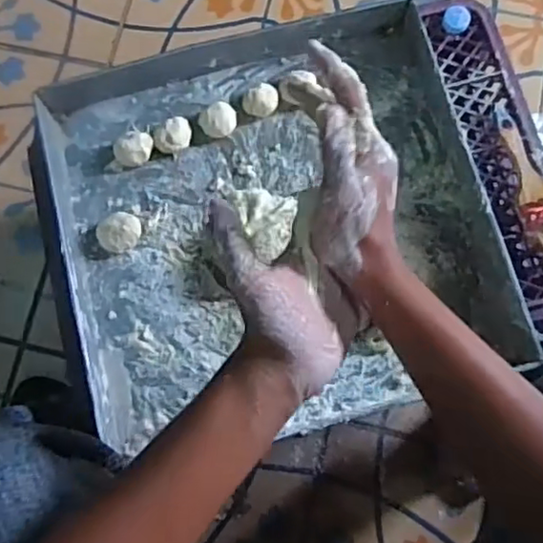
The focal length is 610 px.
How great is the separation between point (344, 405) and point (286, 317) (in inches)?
12.03

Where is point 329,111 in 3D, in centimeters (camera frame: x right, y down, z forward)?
(3.7, -10.1, 38.3)

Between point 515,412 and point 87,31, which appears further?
point 87,31

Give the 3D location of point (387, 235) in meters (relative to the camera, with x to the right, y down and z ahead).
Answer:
(0.082, -0.026, 0.428)

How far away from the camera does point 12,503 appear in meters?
0.42

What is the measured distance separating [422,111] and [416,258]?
0.599ft

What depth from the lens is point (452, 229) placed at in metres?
0.70

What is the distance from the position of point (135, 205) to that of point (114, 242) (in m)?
0.06

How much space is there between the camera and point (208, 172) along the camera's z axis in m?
0.73

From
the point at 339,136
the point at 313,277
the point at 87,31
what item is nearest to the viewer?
the point at 339,136

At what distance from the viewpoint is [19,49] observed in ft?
3.57

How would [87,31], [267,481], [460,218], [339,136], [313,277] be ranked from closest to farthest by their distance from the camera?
1. [339,136]
2. [313,277]
3. [460,218]
4. [267,481]
5. [87,31]

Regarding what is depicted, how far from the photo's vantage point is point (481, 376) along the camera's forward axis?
1.327 feet

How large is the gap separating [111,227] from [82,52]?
538 mm

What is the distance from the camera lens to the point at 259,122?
746 millimetres

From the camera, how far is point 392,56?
2.454ft

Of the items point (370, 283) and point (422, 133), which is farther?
point (422, 133)

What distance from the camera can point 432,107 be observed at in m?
0.73

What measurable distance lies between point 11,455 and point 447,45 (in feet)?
2.17

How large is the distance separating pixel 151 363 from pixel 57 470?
23.8 cm

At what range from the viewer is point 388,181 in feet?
1.39

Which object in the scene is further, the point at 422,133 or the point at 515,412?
the point at 422,133

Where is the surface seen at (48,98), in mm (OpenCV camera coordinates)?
(-265, -205, 718)
